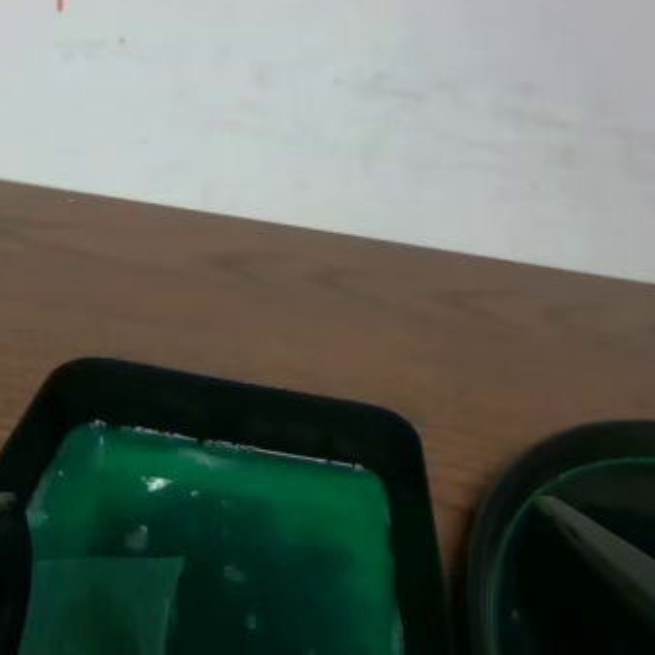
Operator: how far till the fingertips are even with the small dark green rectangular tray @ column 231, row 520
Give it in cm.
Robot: 15.3 centimeters
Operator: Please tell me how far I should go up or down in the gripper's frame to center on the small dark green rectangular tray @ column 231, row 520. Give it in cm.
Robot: down 15.0 centimeters
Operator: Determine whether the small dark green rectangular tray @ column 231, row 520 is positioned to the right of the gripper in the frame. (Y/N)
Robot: N
